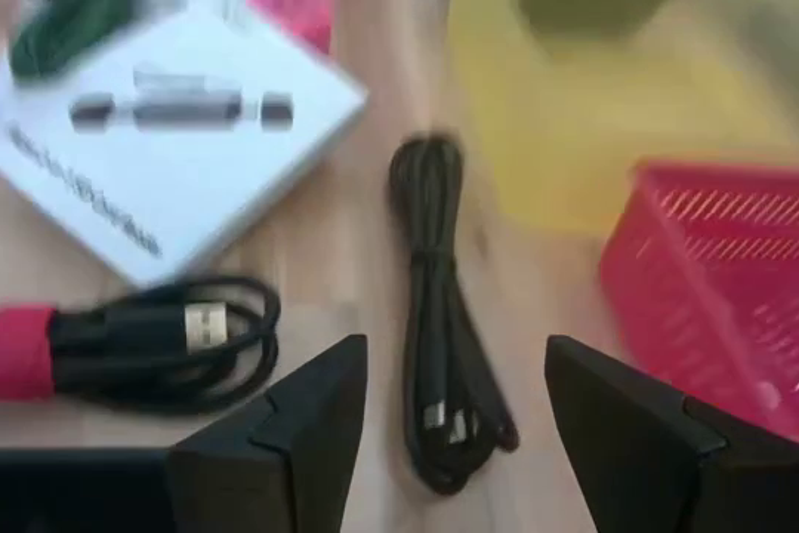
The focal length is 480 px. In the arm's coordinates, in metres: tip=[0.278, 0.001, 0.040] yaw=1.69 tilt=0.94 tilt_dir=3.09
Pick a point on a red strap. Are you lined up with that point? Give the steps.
Red strap: at (5, 363)
Where the gripper would land if lowered vertically: (404, 418)
Gap right in the image ≈ -0.109 m
Gap up in the image ≈ 0.001 m
Image right, in the arm's axes = (cos(yaw), sin(yaw)) = (cos(1.69), sin(1.69)) = (-0.119, 0.993)
Image up, in the arm's axes = (-sin(yaw), cos(yaw)) = (-0.993, -0.119)
Move = gap right × image right + gap up × image up = -0.109 × (-0.119, 0.993) + 0.001 × (-0.993, -0.119) = (0.012, -0.108) m
Goal = tip + move = (0.278, 0.001) + (0.012, -0.108) = (0.290, -0.107) m
Length of the move = √(0.012² + (-0.108)²) = 0.109 m
Lined up (within 0.02 m)? 0.109 ≥ 0.02, so no
